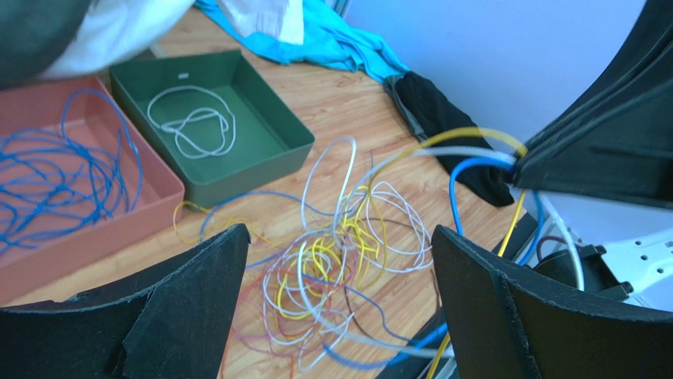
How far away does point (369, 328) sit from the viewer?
40.2 centimetres

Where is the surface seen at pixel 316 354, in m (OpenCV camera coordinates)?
(-0.027, 0.171, 0.360)

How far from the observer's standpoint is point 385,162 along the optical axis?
59.5 cm

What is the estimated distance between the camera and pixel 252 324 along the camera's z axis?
35.3 centimetres

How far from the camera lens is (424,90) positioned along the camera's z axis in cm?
69.1

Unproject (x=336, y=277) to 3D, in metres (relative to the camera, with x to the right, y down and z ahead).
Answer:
(-0.006, 0.105, 0.425)

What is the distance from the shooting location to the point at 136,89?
44.4cm

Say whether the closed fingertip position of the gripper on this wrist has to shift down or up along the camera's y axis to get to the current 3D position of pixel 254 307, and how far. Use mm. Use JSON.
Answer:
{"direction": "down", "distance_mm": 103}

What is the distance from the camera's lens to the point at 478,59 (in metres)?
0.71

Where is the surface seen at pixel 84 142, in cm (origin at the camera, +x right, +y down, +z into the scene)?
(-30.1, -5.8, 39.6)

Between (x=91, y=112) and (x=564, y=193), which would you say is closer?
(x=564, y=193)

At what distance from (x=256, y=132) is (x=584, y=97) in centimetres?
43.2

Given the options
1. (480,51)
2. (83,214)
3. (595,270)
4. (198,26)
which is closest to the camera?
(83,214)

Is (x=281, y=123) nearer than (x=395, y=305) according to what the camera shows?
No

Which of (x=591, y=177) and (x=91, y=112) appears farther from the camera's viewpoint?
(x=91, y=112)

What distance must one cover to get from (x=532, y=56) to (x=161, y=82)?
644mm

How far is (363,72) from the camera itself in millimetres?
752

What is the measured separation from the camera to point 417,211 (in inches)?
21.85

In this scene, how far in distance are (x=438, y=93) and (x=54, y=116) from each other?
24.52 inches

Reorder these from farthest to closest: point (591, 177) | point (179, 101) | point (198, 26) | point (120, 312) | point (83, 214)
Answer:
point (198, 26), point (179, 101), point (83, 214), point (591, 177), point (120, 312)

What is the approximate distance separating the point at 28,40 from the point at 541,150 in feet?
1.27

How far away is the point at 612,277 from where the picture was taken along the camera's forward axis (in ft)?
1.26

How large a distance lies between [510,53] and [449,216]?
356 mm

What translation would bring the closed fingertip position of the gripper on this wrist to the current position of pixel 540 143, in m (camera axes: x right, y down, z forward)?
(0.092, -0.041, 0.006)

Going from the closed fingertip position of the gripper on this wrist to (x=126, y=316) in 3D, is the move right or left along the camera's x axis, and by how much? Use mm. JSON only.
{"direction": "left", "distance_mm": 41}

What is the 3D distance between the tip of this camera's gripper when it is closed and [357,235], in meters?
0.33

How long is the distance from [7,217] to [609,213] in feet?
2.96
